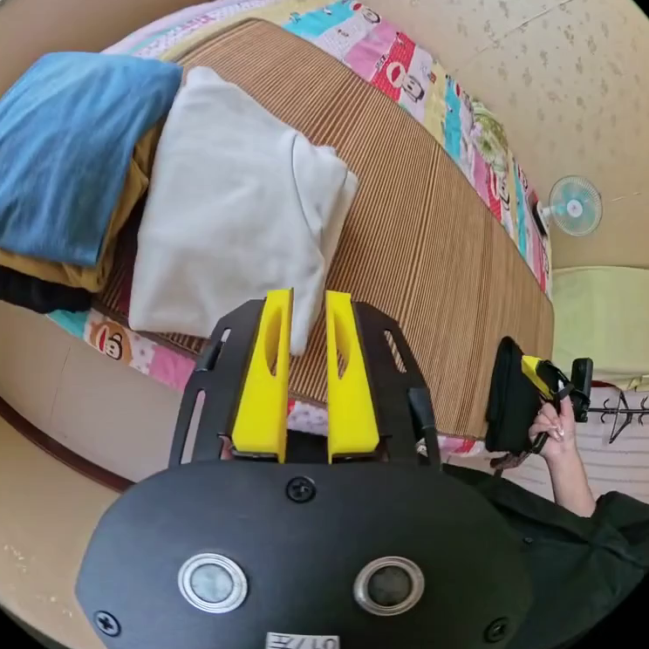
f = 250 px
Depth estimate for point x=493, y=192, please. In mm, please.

around 911mm

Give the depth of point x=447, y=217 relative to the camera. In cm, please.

around 67.5cm

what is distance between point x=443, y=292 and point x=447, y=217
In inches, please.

around 9.8in

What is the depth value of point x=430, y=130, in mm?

around 672mm

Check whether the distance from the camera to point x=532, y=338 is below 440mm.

no

